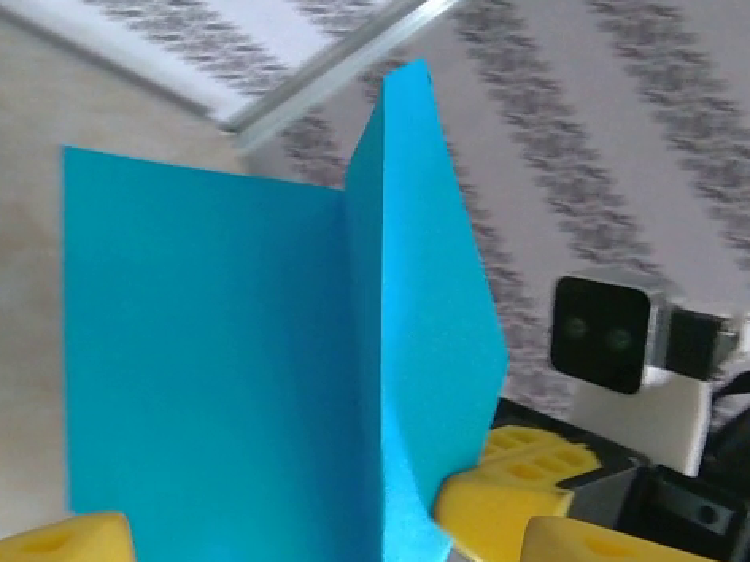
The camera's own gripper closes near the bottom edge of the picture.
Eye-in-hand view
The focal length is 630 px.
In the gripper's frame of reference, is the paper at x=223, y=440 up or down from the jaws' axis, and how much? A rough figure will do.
down 4 cm
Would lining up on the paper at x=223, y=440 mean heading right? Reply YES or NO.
NO
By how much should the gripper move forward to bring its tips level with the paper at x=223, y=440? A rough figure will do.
8 cm
